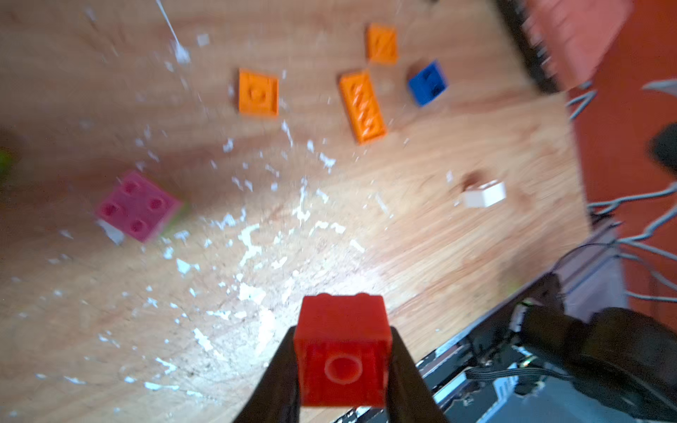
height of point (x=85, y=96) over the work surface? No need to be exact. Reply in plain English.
It's 0 centimeters up.
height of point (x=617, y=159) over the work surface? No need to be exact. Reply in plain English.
It's 2 centimeters up.
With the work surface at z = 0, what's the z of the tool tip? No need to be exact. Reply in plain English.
The tips are 14 centimeters up.
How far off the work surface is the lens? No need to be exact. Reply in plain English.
The camera is at 23 centimeters.
